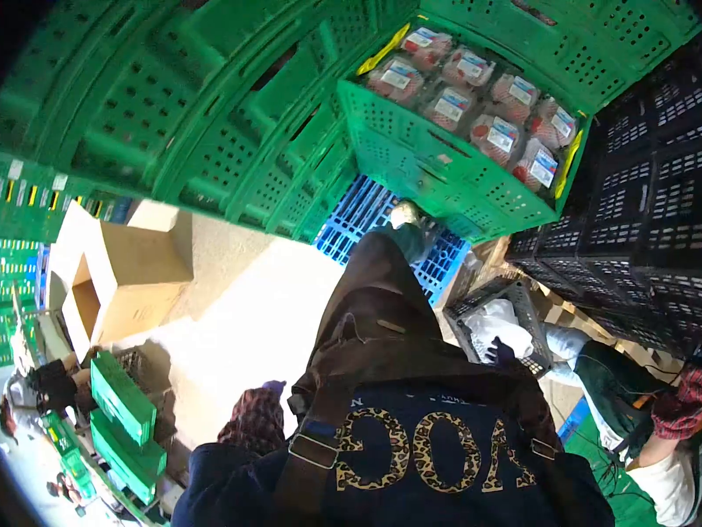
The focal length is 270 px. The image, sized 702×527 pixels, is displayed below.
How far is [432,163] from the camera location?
68.2cm

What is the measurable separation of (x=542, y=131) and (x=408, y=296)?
0.573m

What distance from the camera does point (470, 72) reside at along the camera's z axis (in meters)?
0.517

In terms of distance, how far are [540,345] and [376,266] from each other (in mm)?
1032

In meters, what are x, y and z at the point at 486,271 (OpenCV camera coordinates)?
(0.691, 0.041, 1.254)

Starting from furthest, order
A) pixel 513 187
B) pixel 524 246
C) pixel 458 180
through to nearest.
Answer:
pixel 524 246, pixel 458 180, pixel 513 187

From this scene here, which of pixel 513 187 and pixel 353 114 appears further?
pixel 353 114

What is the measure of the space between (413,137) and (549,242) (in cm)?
64.2

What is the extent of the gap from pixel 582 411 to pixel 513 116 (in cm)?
202.9

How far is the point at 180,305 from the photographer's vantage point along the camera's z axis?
57.31 inches

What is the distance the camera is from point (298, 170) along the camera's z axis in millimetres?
709

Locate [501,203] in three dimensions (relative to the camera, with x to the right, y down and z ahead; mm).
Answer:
(379, -156, 596)

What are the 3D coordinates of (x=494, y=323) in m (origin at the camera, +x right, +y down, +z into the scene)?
(0.689, 0.289, 1.149)

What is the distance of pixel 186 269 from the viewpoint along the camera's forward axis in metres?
1.467

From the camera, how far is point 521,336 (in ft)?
3.637

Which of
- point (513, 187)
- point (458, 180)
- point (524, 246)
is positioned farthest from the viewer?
point (524, 246)

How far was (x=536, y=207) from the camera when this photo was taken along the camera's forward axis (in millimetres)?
505

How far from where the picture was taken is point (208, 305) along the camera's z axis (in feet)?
4.670

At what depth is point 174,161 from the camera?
0.320 m

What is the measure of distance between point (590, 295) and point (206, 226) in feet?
6.725

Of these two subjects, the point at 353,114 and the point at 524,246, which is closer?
the point at 353,114

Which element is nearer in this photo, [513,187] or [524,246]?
[513,187]

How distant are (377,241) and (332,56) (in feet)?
1.466
